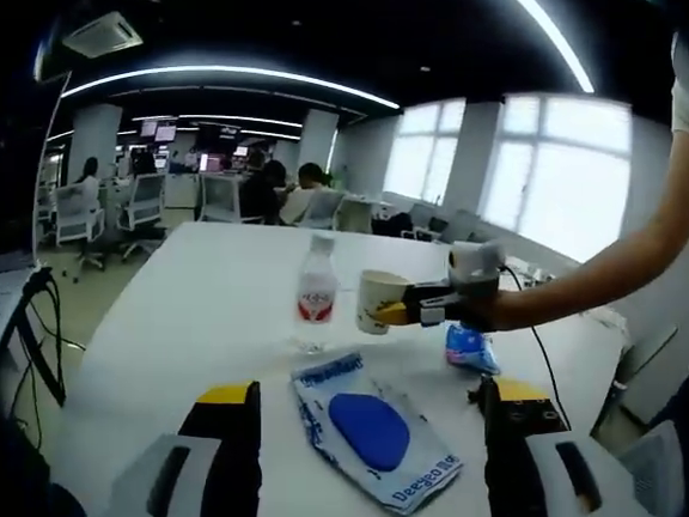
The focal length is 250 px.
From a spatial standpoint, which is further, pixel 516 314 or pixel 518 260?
pixel 518 260

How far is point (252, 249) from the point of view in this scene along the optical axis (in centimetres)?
74.8

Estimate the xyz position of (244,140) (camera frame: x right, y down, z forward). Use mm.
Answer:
(-2599, -3039, 5659)

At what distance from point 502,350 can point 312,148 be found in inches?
237.36

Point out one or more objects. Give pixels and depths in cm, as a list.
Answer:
- desk (208, 291): 46.4 cm
- cup (376, 302): 34.0 cm
- bottle (316, 291): 32.0 cm
- small blue wrapper (473, 347): 40.1 cm

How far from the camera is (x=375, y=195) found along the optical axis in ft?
12.993

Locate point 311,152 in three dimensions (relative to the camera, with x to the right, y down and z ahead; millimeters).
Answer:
(-814, -2533, 5671)

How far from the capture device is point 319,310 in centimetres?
32.9

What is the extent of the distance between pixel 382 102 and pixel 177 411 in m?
5.012

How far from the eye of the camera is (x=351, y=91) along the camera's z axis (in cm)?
388.4

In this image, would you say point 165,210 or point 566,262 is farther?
point 165,210

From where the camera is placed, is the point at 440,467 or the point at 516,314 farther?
the point at 516,314

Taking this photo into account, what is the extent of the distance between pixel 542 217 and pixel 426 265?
2042 millimetres

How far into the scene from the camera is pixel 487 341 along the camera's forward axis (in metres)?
0.449

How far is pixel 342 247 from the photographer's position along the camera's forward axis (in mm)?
959

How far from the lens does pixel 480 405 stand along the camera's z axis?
27.8 centimetres

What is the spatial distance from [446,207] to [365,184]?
2497 millimetres

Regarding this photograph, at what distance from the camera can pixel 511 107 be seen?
2.209m
